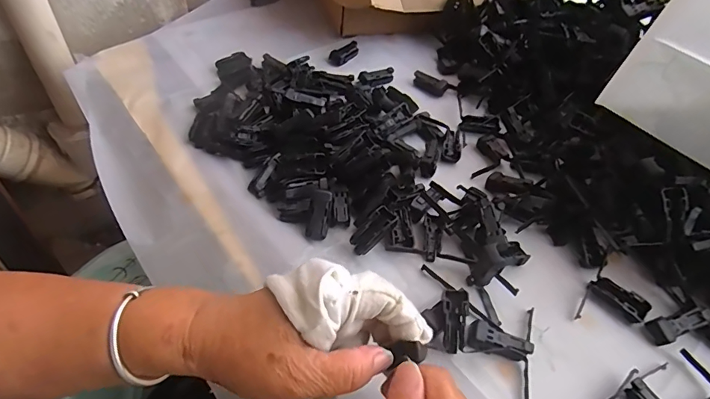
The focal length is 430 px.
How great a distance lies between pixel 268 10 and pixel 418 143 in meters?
0.35

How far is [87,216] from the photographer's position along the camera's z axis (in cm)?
86.0

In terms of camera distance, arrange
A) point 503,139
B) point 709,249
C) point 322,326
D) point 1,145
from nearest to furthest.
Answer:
point 322,326 < point 709,249 < point 503,139 < point 1,145

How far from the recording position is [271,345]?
22.5 centimetres

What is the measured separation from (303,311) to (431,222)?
223mm

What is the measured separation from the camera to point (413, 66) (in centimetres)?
61.0

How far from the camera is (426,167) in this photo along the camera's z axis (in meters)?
0.47

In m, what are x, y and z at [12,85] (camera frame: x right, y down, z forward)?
(-0.497, -0.165, 0.628)

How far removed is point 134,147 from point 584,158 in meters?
0.49

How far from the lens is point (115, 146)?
47.3 cm

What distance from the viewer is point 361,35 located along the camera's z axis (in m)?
0.64

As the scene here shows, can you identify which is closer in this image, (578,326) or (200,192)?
(578,326)

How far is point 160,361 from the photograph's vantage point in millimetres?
239

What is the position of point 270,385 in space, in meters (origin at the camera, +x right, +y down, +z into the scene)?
(-0.044, 0.097, 0.225)

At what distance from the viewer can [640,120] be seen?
1.198 feet

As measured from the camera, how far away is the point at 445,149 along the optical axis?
0.49 m

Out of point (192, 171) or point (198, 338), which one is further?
point (192, 171)

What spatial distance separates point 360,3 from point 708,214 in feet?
1.49

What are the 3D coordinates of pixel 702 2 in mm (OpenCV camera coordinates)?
(286, -162, 356)

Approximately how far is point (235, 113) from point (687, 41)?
0.42m

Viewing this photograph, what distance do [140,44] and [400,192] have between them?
0.42m

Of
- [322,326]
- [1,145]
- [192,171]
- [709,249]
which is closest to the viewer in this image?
[322,326]

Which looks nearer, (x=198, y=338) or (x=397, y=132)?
(x=198, y=338)
